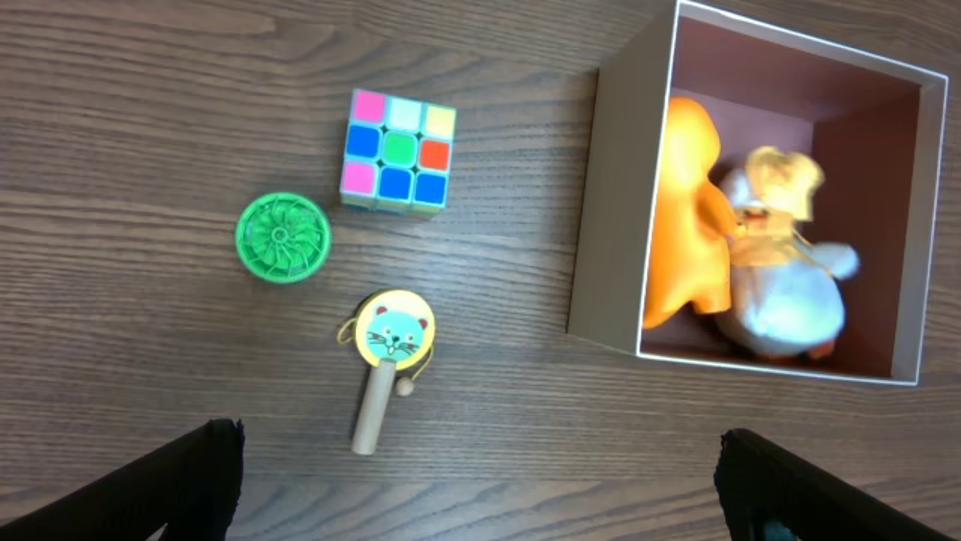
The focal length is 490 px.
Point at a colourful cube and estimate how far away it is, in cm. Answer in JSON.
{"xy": [398, 149], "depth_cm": 25.7}
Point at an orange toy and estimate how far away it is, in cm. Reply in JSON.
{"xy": [695, 220], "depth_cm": 28.7}
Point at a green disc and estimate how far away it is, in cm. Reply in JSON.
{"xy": [281, 224], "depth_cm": 27.5}
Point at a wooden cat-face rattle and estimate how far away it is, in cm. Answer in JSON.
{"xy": [395, 328], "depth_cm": 29.6}
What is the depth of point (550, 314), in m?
0.335
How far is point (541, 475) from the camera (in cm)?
33.4
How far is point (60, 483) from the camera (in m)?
0.269
